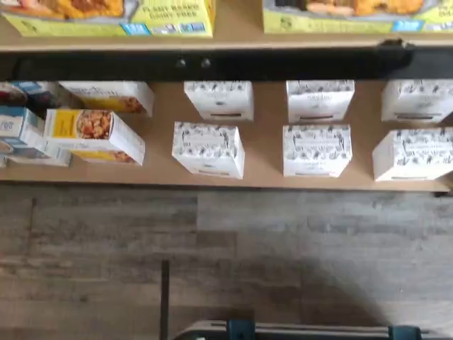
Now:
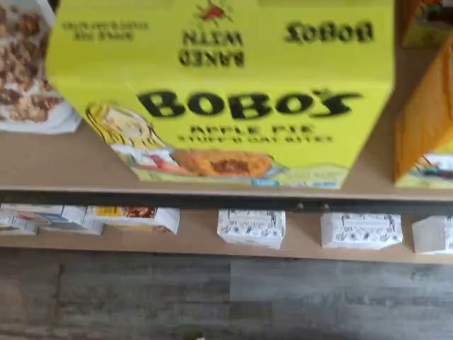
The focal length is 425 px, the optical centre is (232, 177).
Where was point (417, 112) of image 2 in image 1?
out of view
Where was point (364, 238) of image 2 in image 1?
[315, 157]
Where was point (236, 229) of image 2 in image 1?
[190, 151]
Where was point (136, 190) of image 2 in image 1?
[18, 46]
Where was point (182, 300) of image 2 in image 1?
[150, 231]
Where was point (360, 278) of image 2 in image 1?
[323, 207]
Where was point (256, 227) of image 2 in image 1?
[209, 147]
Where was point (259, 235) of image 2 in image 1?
[212, 156]
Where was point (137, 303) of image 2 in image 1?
[107, 234]
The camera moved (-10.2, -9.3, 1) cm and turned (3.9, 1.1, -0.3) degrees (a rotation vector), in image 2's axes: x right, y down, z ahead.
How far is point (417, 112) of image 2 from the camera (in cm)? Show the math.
Same point in image 1: out of view, so can't triangulate
Depth by eye ≈ 26.7 cm
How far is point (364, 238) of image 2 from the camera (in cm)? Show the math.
Same point in image 1: (315, 157)
Lens distortion: small
With the camera's turn undone = (315, 157) rotated by (-3.9, -1.1, 0.3) degrees = (307, 186)
Shift in x = 307 - 364 = -57 px
Pixels from centre = 307 - 232 = 75 px
Depth = (focal length * move right - pixels from centre * move ahead) / shift = (425 * (-10.2) - 75 * 1) / (-57) = (-4335 - 75) / (-57) = -4410 / (-57) = 77.4 cm
